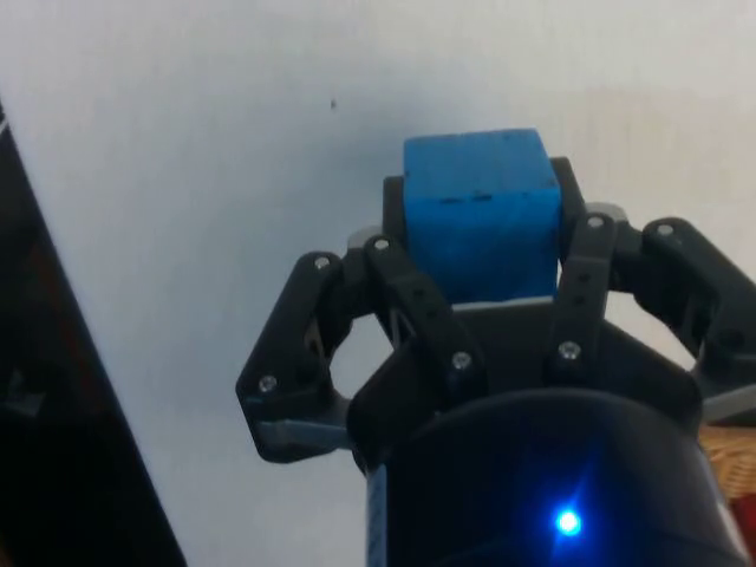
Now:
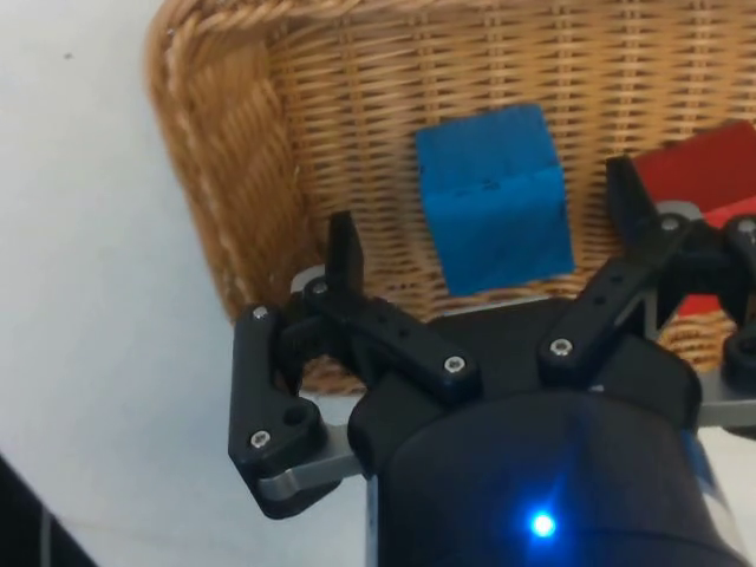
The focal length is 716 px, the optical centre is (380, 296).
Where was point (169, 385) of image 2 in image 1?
out of view
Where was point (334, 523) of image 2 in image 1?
out of view
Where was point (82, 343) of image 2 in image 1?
[307, 543]
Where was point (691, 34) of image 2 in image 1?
out of view
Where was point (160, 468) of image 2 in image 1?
out of view
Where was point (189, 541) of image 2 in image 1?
out of view
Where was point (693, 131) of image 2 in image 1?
out of view
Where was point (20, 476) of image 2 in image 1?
out of view
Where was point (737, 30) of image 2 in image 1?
out of view
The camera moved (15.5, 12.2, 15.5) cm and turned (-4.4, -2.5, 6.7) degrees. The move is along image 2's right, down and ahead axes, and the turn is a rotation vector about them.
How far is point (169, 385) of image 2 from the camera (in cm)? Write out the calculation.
In image 1: out of view, so can't triangulate
Estimated depth ≈ 42.4 cm
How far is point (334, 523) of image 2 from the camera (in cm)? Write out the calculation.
In image 1: out of view, so can't triangulate
Estimated depth ≈ 51.3 cm
